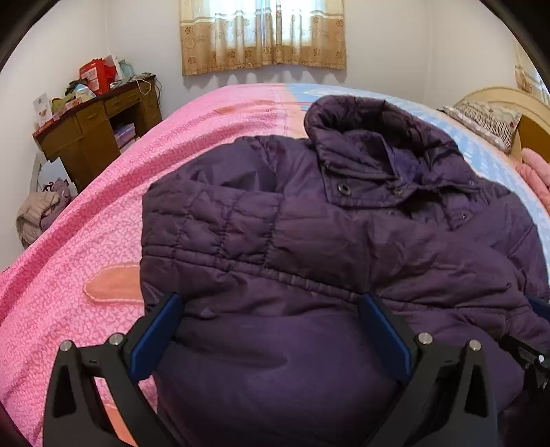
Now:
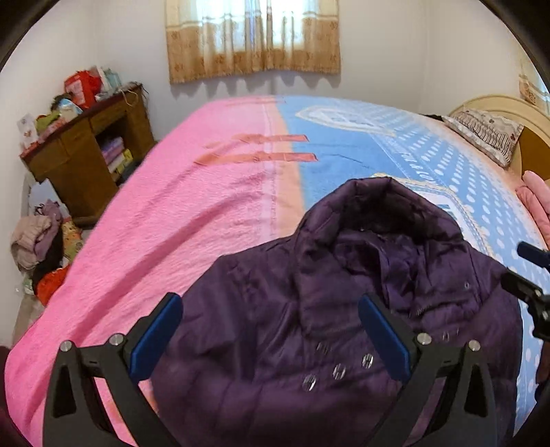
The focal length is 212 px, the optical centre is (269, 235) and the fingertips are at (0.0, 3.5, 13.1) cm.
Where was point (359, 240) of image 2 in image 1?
[364, 134]
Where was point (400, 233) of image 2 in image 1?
[401, 148]
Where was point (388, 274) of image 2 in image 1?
[396, 160]
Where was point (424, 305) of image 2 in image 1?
[434, 189]
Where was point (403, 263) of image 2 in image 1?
[407, 161]
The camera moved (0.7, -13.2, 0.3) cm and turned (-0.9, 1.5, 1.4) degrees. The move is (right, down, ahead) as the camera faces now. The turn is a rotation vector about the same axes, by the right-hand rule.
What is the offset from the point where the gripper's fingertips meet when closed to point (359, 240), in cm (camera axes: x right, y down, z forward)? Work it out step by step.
Same point in image 1: (364, 134)
Lens distortion: too large to triangulate
Depth ~ 19.9 cm
Right of the camera ~ 9.1 cm
Down from the camera ~ 0.6 cm
Offset = (right, down, depth) - fingertips = (9.1, 0.6, 19.9) - (0.0, 3.5, 13.1) = (9.1, -2.9, 6.8) cm
Would closing now pinch that exact spot? no
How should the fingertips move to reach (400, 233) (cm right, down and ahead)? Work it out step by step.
Same point in image 1: (401, 148)
Lens distortion: too large to triangulate
Depth ~ 22.0 cm
Right of the camera ~ 15.7 cm
Down from the camera ~ -0.2 cm
Offset = (right, down, depth) - fingertips = (15.7, -0.2, 22.0) - (0.0, 3.5, 13.1) = (15.7, -3.7, 8.9) cm
Would closing now pinch that exact spot? no
